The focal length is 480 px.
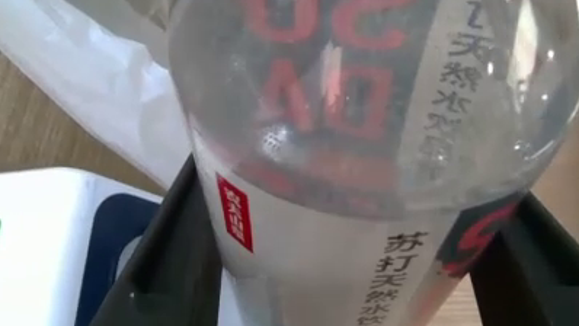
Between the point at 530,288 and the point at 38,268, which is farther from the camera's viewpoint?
the point at 38,268

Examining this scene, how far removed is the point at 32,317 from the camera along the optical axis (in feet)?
0.387

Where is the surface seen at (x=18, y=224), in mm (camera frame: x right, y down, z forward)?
(-77, 18, 133)

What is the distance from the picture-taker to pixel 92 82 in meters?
0.141

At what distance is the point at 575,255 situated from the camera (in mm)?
86

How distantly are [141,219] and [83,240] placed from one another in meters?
0.022

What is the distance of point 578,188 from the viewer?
0.980ft

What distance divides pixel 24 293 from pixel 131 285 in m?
0.061

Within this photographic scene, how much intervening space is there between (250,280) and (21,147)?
0.138 meters

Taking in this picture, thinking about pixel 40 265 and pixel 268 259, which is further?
pixel 40 265

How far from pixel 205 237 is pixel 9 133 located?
0.130 m

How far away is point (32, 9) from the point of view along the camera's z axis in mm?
124

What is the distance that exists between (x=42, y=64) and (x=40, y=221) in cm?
4.4

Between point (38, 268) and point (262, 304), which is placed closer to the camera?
point (262, 304)

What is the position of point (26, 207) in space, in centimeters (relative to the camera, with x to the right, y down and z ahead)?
(-7.5, 1.3, 13.5)

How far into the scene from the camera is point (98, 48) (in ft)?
0.460

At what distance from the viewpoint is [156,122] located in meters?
0.160

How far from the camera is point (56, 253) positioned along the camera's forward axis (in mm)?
125

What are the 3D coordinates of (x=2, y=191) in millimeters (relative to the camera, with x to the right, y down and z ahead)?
(-87, 9, 142)

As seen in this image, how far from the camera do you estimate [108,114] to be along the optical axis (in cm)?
15.0

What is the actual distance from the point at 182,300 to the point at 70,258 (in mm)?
60
